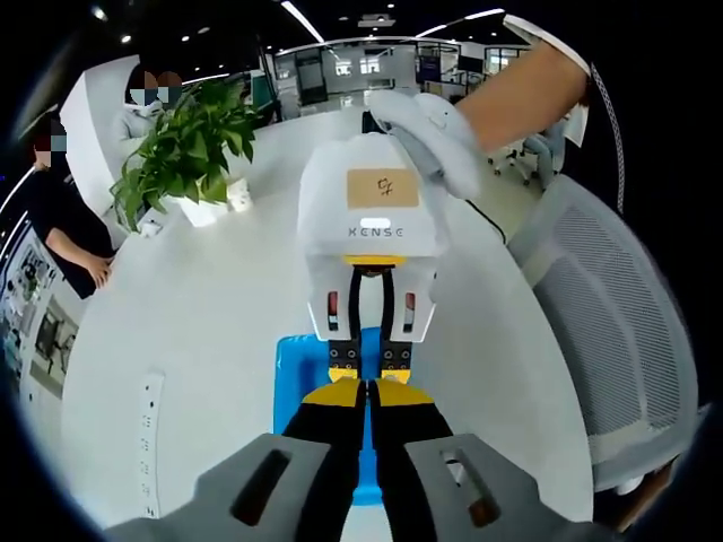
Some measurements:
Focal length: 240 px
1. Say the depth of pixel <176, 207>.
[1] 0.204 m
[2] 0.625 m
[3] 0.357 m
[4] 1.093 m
[2] 0.625 m
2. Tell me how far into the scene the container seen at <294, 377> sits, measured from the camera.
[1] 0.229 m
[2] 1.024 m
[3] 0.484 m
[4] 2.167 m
[1] 0.229 m
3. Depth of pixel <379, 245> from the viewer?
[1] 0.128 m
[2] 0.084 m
[2] 0.084 m
